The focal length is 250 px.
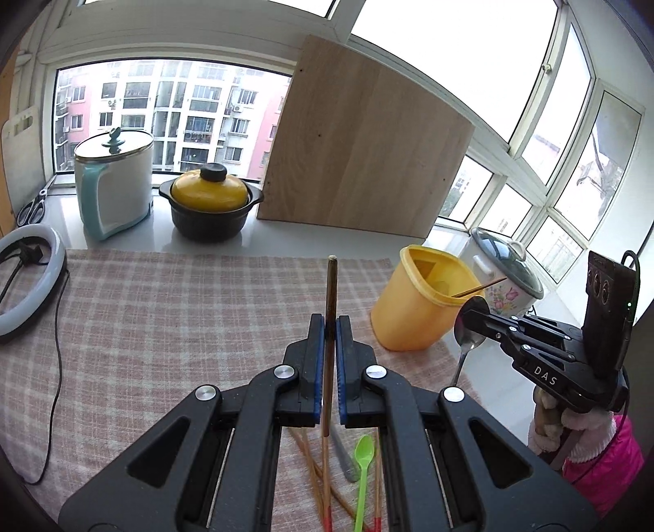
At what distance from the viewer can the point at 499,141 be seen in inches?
30.61

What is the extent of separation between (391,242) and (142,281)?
23.76 inches

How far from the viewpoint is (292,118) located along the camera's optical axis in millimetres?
439

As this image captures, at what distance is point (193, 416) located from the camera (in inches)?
2.11

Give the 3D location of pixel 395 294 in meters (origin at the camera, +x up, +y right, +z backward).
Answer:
(-0.053, 0.099, -0.354)

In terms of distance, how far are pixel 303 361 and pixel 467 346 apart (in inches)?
7.48

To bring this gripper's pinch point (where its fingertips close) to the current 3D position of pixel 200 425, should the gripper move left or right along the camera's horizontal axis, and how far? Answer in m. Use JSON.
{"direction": "left", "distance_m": 0.035}

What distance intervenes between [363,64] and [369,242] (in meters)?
0.433

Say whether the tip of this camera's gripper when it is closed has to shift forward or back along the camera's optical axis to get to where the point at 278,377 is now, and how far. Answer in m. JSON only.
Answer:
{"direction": "back", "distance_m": 0.055}

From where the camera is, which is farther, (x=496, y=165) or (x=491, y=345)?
(x=496, y=165)

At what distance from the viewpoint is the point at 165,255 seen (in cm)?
35.9

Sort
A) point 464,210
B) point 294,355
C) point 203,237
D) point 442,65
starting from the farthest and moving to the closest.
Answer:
point 464,210, point 442,65, point 203,237, point 294,355

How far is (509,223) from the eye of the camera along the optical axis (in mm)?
1299

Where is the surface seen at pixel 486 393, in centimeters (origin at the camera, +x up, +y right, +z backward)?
(-26.0, 30.5, -36.3)

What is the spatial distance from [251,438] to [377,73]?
1.969ft

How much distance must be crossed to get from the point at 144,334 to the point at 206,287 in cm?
12.5

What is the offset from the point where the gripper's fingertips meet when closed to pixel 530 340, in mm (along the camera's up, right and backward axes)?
(-30, 160, -12)

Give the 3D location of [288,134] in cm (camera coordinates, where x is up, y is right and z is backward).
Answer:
(24.7, -7.9, -45.6)

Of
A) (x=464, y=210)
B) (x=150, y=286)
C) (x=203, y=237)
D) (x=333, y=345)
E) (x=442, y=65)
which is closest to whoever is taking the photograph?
(x=333, y=345)

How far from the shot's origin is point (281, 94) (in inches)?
19.45

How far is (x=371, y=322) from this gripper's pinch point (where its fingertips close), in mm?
301

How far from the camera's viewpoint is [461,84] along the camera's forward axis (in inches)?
23.43

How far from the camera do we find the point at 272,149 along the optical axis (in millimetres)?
463

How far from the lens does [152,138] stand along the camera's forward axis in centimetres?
34.7

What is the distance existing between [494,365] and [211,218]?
640mm

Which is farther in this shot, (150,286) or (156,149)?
(156,149)

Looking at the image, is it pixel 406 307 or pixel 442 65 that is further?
pixel 442 65
